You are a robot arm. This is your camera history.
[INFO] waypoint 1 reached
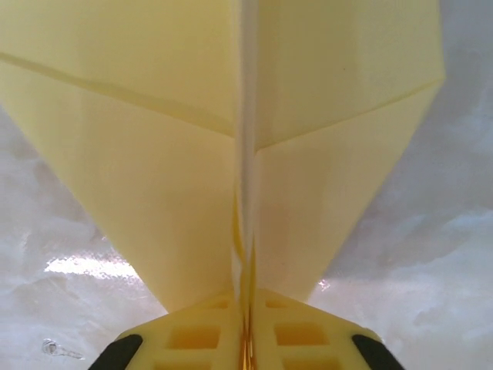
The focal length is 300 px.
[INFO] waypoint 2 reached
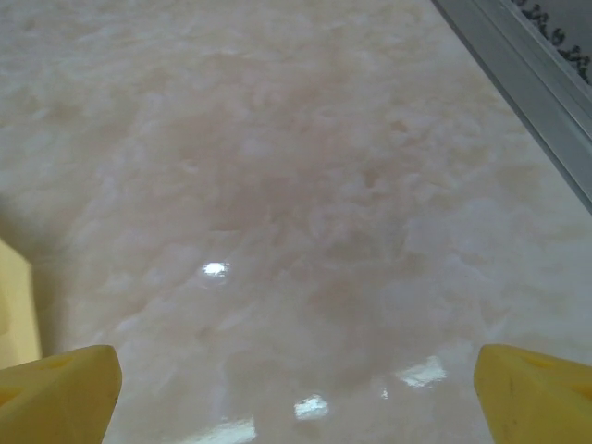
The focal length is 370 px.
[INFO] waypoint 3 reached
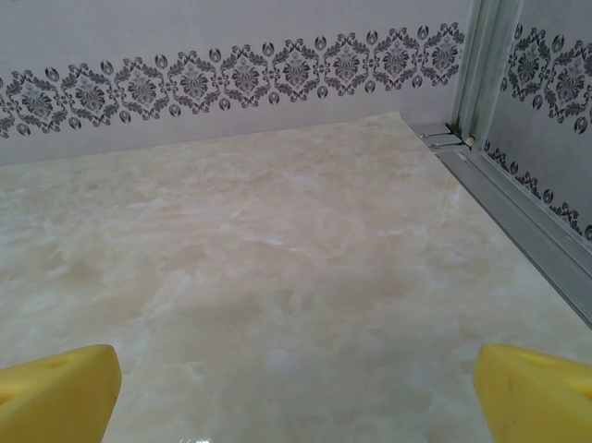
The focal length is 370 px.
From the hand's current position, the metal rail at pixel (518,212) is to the right.
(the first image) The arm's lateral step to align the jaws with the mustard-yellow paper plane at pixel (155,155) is 2.7 cm to the left.
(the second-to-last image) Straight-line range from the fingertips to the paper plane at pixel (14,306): 24.3 cm.
